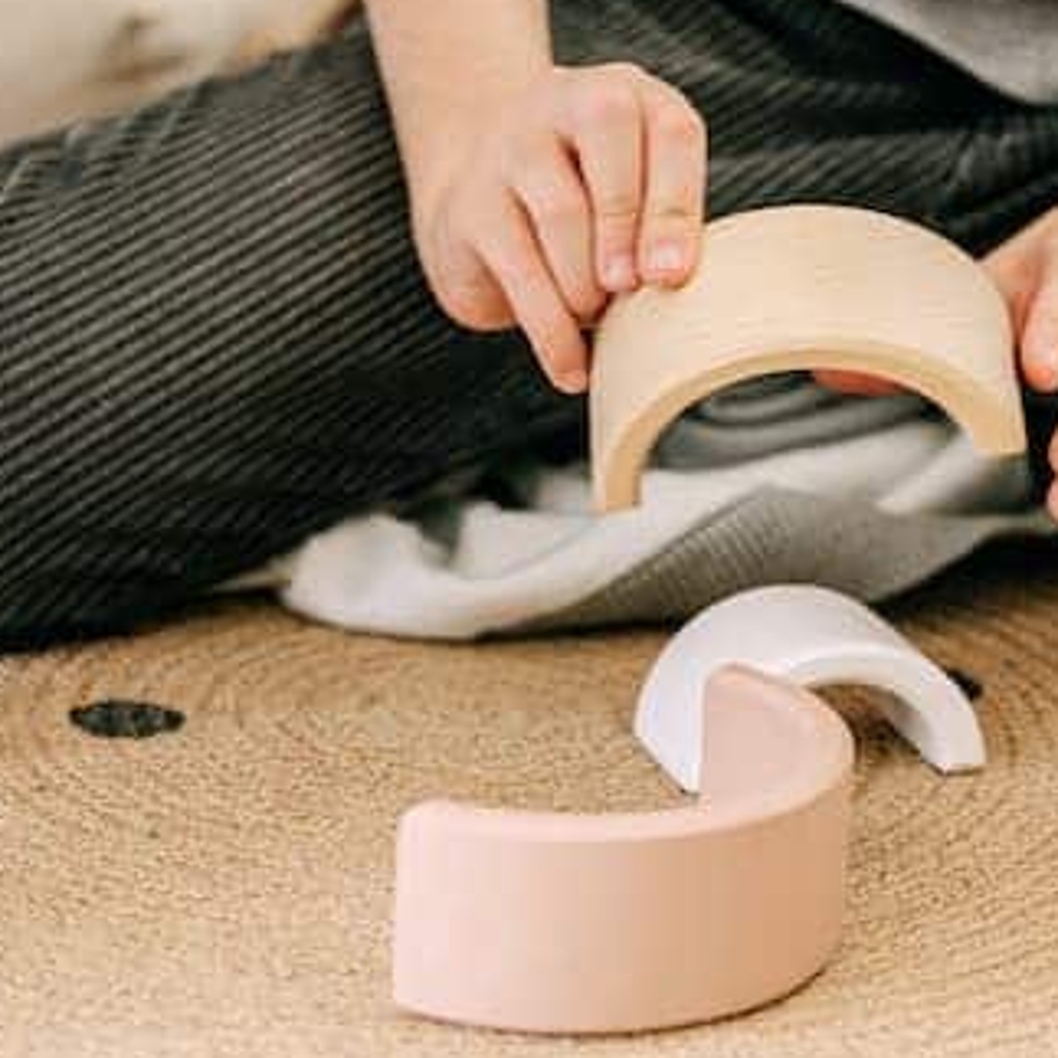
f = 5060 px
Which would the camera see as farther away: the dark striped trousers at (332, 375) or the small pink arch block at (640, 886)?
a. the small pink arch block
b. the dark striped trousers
b
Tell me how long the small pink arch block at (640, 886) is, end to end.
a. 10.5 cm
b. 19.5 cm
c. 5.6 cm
a
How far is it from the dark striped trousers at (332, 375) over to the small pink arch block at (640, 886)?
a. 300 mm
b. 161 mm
a
